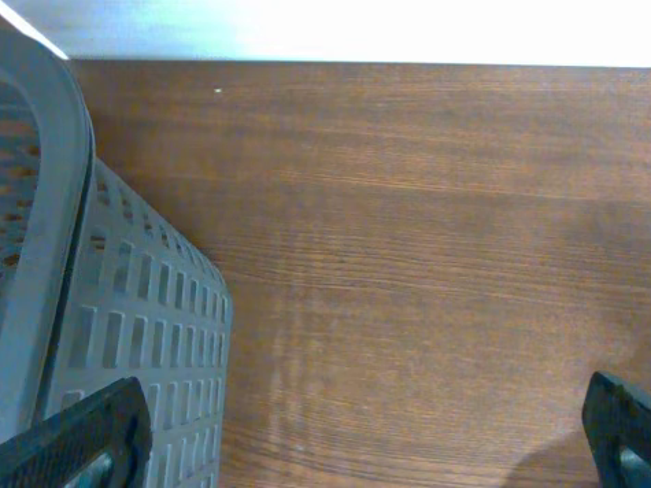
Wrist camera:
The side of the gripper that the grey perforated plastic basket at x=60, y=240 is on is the left.
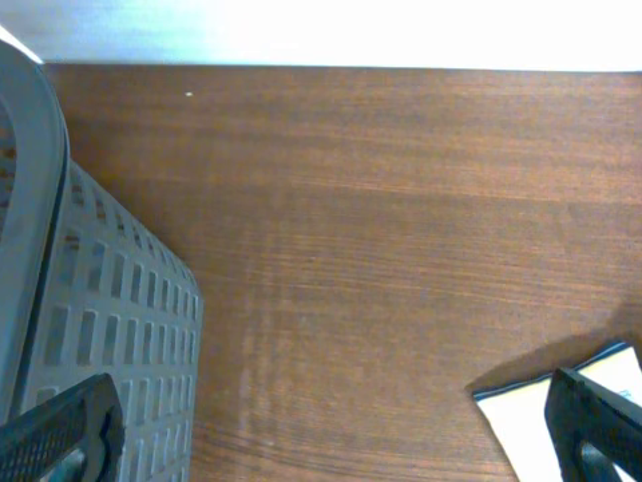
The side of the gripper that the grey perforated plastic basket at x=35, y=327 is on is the left.
